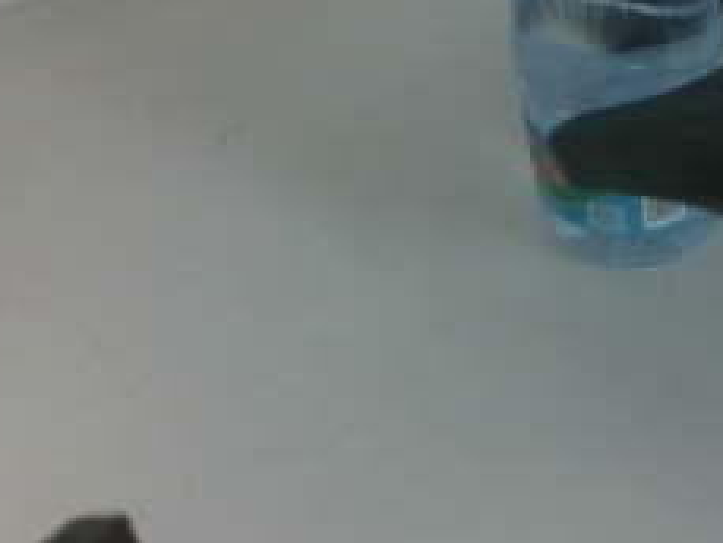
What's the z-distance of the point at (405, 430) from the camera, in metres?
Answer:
0.445 m
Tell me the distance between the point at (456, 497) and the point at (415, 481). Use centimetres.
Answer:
1.5 cm
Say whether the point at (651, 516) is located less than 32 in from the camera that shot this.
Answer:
yes
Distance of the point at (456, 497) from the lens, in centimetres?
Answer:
42.6 cm
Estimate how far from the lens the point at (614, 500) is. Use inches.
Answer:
16.2 in
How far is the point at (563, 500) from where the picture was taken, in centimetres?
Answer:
41.6 cm
